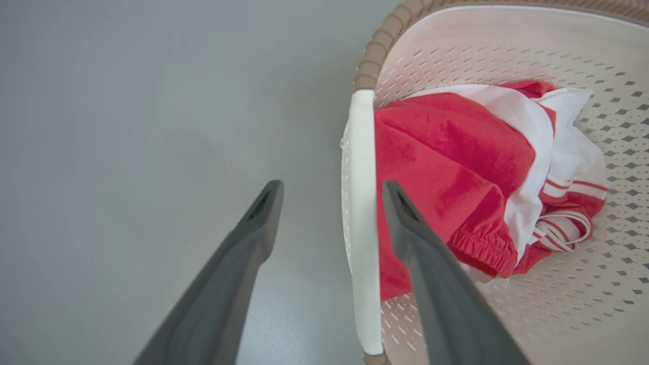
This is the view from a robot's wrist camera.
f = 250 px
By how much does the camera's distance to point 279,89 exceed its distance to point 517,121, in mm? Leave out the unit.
65
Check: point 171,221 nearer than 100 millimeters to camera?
No.
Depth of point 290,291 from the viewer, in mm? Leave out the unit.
236
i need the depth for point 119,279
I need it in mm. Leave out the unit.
226
